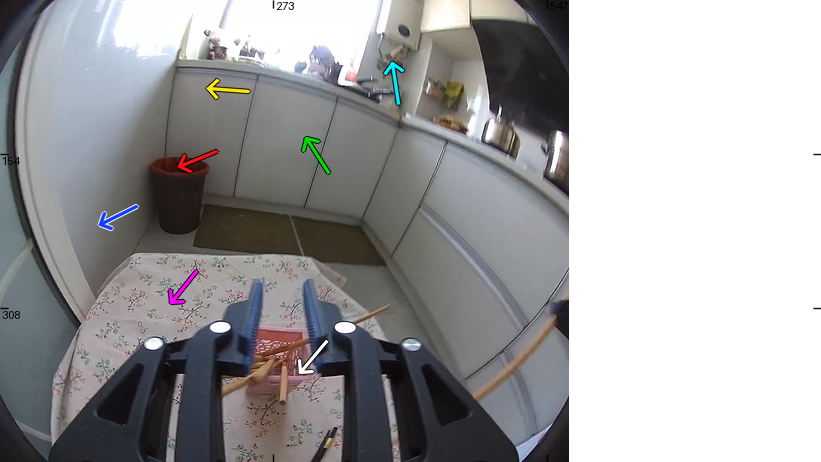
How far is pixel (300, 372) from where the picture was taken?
~9.4 inches

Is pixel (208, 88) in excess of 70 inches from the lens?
no

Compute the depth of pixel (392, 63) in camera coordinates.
~45.8 inches

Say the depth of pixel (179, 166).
~36.8 inches

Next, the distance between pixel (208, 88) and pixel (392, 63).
~55.1 inches

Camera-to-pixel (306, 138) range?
~40.5 inches

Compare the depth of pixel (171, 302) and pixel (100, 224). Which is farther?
pixel (100, 224)

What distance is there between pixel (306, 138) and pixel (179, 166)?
~25.3 inches

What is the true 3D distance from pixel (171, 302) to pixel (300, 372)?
~10.7 inches

